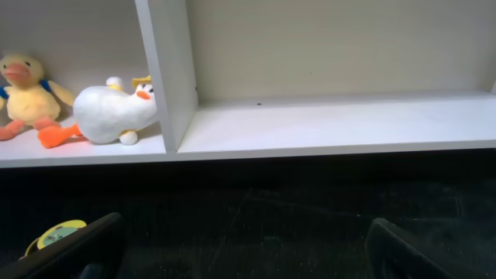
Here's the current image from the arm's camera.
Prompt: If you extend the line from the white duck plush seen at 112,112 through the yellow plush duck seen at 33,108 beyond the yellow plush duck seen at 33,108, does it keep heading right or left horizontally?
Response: left

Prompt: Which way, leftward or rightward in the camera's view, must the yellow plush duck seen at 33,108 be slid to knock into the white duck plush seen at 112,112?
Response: rightward

